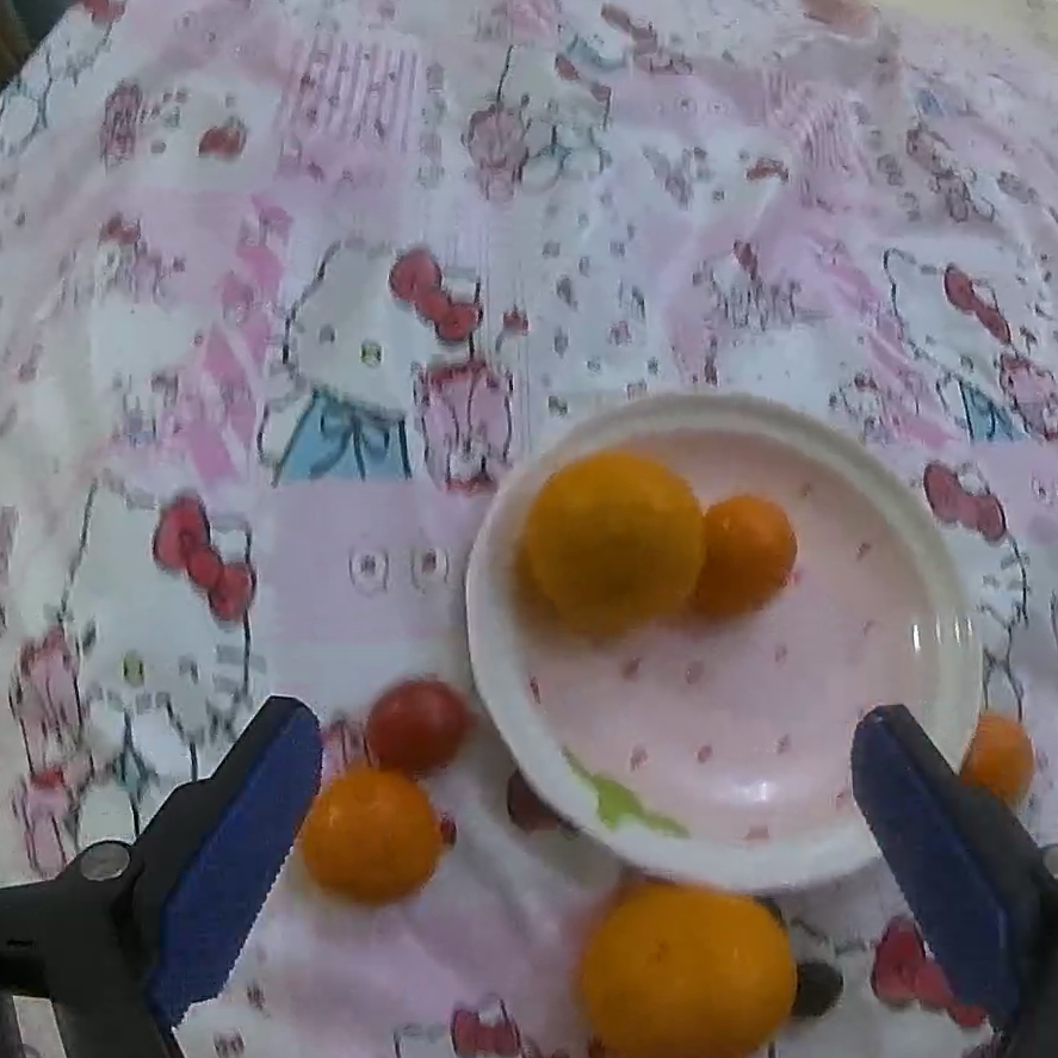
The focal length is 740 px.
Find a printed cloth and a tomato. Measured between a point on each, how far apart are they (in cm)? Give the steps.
Printed cloth: at (390, 179), depth ~ 35.3 cm
Tomato: at (416, 723), depth ~ 21.4 cm
Difference in the image plane ~ 24.7 cm
Depth difference = 35.3 - 21.4 = 13.9 cm
Straight-line distance = sqrt(difference in the image plane**2 + depth difference**2) = sqrt(24.7**2 + 13.9**2) = 28.3 cm
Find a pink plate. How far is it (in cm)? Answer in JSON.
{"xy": [695, 744], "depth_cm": 25.4}
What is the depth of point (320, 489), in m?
0.26
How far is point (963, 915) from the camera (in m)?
0.07
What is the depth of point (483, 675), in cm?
22.9
